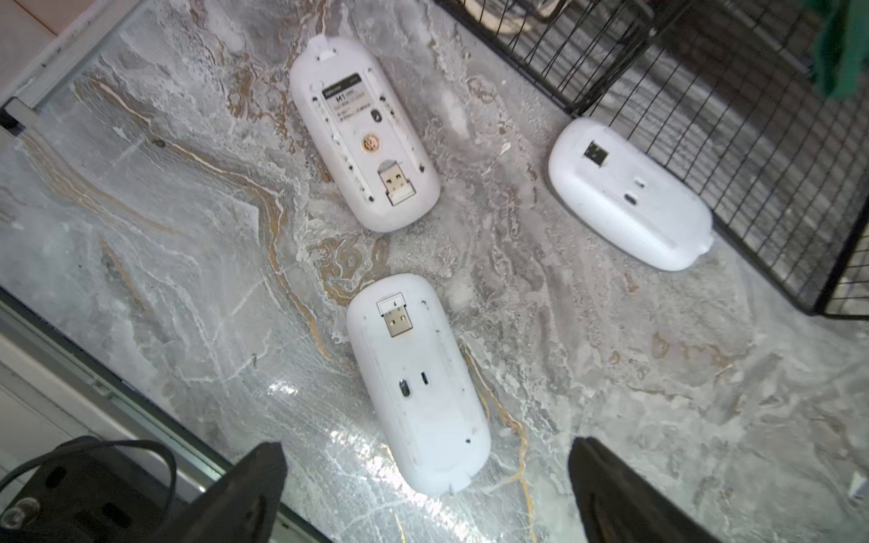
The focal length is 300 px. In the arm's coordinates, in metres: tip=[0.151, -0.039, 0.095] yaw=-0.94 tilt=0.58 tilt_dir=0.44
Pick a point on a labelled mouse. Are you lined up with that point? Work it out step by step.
Labelled mouse: at (365, 131)
Where the gripper would land: (413, 393)
Error right in the picture ≈ -0.026 m
Error up in the picture ≈ 0.132 m
Picture right, in the arm's axes = (cos(yaw), sin(yaw)) = (cos(-0.94), sin(-0.94)) = (0.590, -0.808)
Picture up, in the arm's axes = (-sin(yaw), cos(yaw)) = (0.808, 0.590)
Move = error right × picture right + error up × picture up = -0.026 × (0.590, -0.808) + 0.132 × (0.808, 0.590) = (0.091, 0.099) m
New position = tip + move = (0.151, -0.039) + (0.091, 0.099) = (0.242, 0.060) m
Length of the move = √(0.091² + 0.099²) = 0.134 m
Lined up (within 0.02 m)? 0.134 ≥ 0.02, so no
